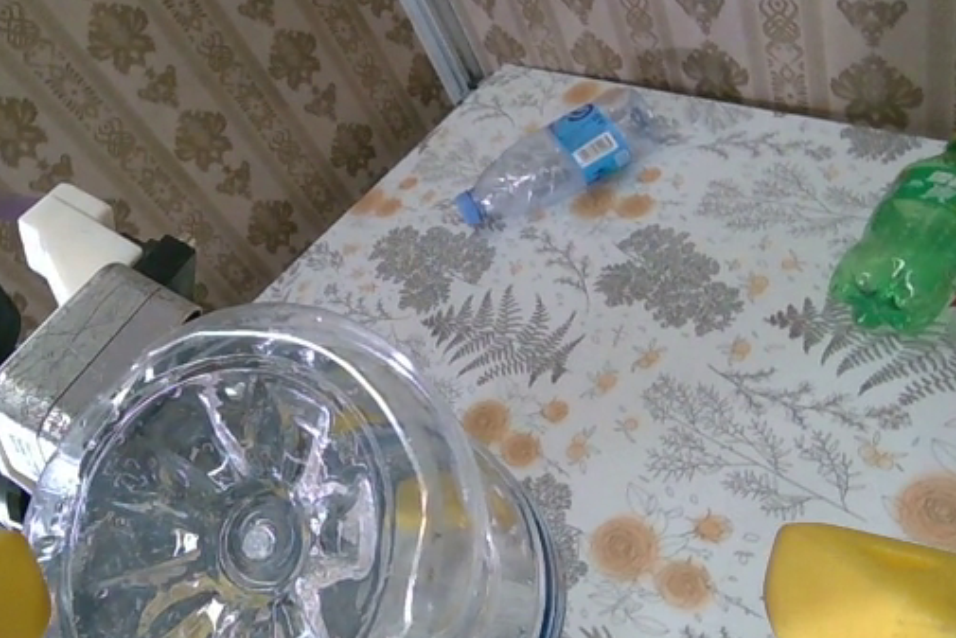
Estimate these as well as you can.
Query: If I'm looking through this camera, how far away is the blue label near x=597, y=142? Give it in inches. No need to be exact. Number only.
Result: 26
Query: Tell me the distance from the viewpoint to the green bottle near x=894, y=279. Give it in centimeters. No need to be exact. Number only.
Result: 44
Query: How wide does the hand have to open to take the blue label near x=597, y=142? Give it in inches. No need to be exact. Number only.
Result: 2
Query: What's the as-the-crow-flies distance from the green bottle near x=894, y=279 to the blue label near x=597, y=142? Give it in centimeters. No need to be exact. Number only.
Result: 28
